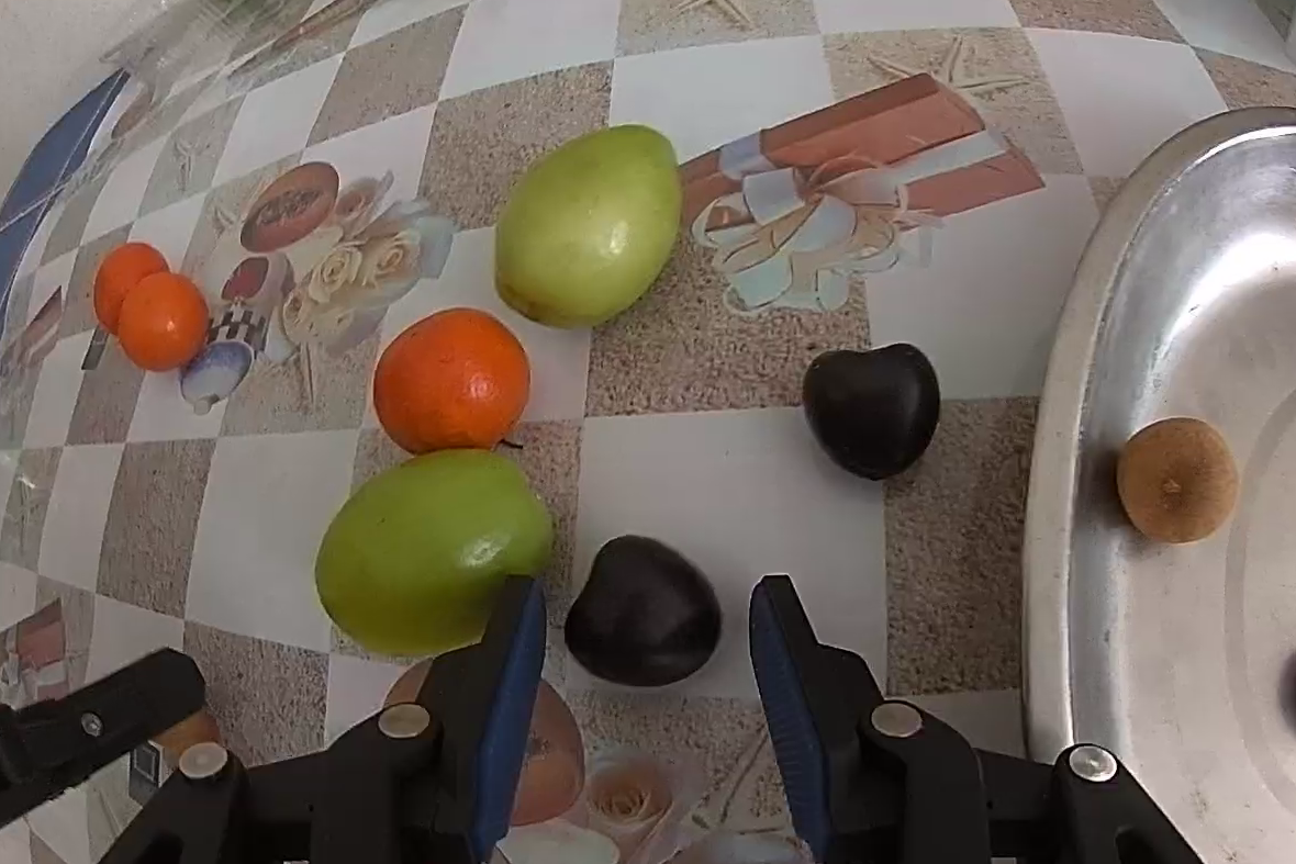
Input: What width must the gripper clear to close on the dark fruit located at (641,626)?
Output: 2.7 centimeters
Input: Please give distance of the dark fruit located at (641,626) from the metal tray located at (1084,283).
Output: 10.0 centimeters
